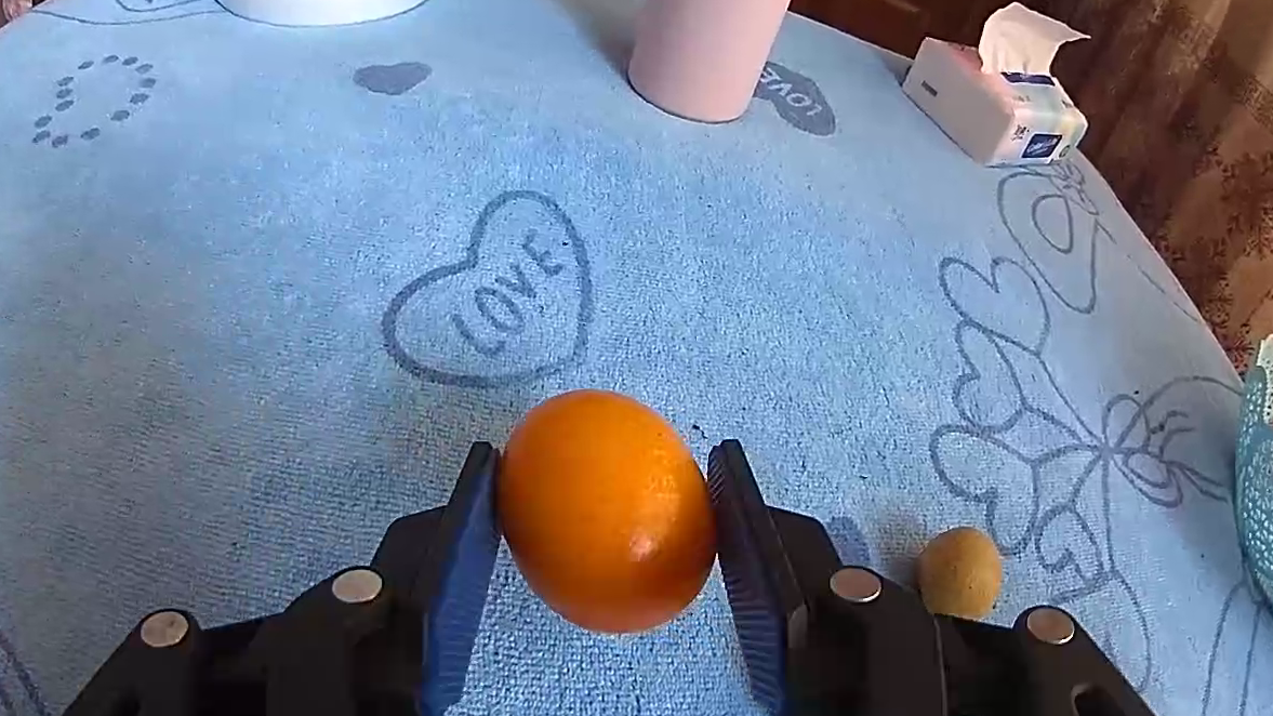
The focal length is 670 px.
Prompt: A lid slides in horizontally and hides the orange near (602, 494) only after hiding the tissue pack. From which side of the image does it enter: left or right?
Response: Right.

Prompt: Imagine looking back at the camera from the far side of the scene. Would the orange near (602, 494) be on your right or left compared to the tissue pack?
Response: Right.

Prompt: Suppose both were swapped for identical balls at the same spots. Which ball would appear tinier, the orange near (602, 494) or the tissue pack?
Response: The tissue pack.

